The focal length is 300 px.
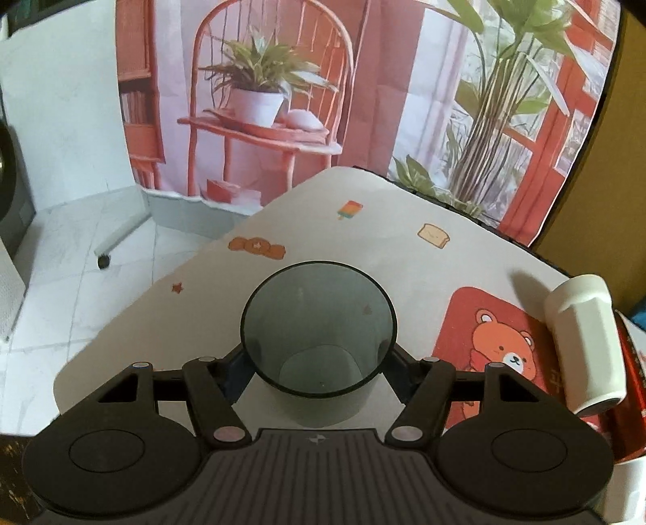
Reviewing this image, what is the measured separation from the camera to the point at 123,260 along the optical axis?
0.912m

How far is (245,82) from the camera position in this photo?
22.30 inches

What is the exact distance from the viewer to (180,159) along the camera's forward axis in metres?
0.771

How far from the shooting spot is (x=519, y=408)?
0.200ft

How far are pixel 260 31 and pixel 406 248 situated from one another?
54.4 cm

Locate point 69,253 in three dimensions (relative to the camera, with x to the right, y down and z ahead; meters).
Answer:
(-0.997, -0.084, 0.895)

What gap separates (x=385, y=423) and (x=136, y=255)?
1.037 m

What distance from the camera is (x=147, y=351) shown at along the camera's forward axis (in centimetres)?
20.9

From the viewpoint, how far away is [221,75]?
56.7 cm

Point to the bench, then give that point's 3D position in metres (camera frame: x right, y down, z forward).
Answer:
[404,259], at (0.096, -0.017, 0.331)

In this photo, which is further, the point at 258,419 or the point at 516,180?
the point at 516,180

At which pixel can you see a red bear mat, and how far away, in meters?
[493,335], 0.268 meters

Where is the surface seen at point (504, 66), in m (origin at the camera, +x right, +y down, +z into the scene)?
(0.336, -0.377, 0.370)

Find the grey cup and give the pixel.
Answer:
[319, 343]

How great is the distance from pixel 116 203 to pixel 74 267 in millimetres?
405

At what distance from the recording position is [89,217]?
105.0 centimetres

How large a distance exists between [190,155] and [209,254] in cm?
61.1

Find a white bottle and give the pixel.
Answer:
[582, 343]

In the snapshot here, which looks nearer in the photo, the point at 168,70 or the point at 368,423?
the point at 368,423

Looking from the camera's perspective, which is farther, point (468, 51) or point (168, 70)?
point (168, 70)

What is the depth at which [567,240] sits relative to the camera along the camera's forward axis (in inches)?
19.03
